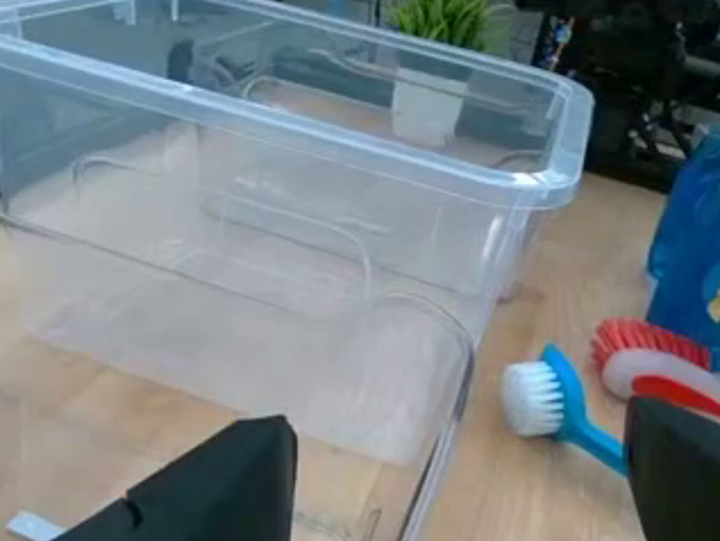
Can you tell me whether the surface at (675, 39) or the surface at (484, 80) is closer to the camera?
It looks like the surface at (484, 80) is nearer.

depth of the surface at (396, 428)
I'd say 32.3 cm.

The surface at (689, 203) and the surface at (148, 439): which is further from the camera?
Farther: the surface at (689, 203)

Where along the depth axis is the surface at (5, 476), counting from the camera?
I'd say 29.5 cm.

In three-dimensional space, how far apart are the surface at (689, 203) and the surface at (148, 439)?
I get 33.7 cm.

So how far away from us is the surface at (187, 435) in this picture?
Estimated at 33.0 cm.

